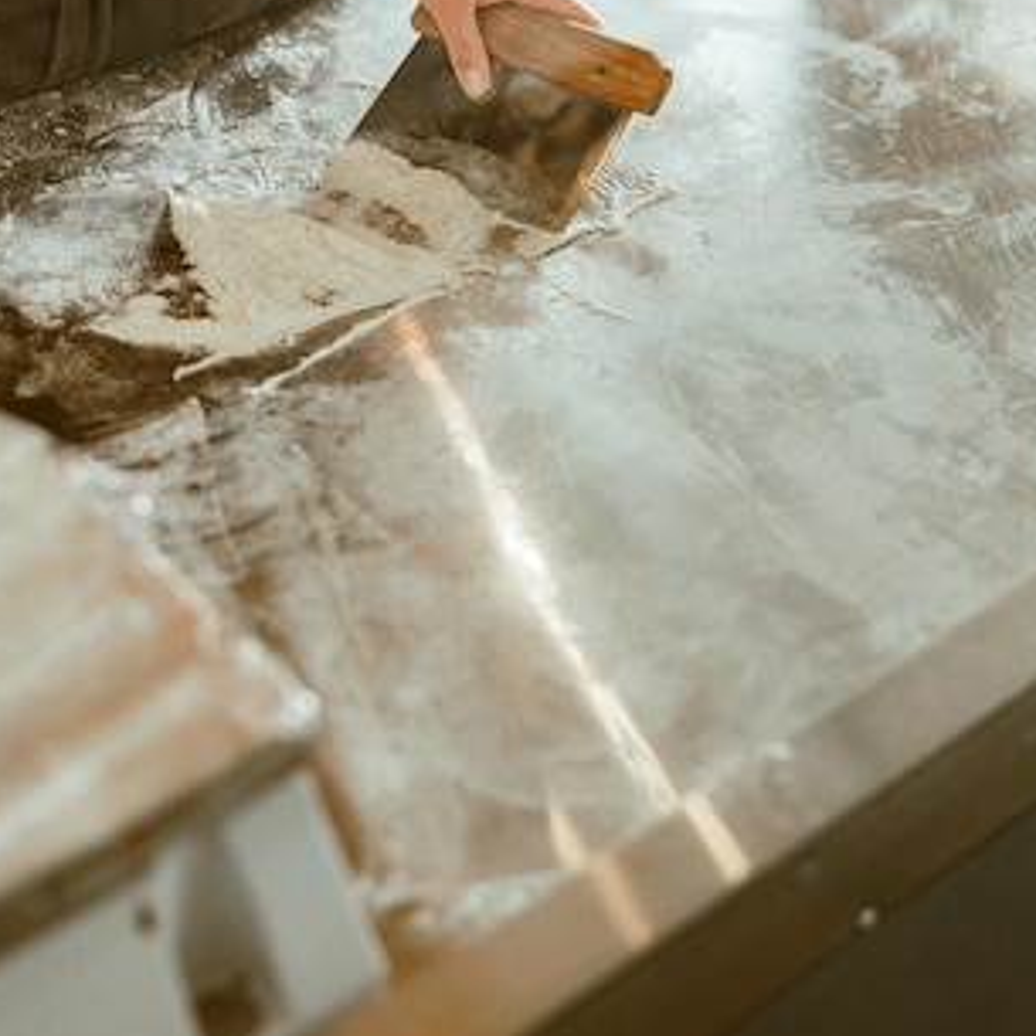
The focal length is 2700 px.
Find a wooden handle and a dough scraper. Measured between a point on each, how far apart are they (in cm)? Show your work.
Wooden handle: at (568, 56), depth ≈ 129.2 cm
Dough scraper: at (521, 110), depth ≈ 130.9 cm
Offset in the image plane ≈ 3.4 cm
Depth offset = 130.9 - 129.2 = 1.7 cm
Distance = √(offset in the image plane² + depth offset²) = √(3.4² + 1.7²) = 3.8 cm
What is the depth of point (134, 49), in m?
1.456
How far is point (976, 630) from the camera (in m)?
1.045
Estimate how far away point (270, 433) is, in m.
1.146
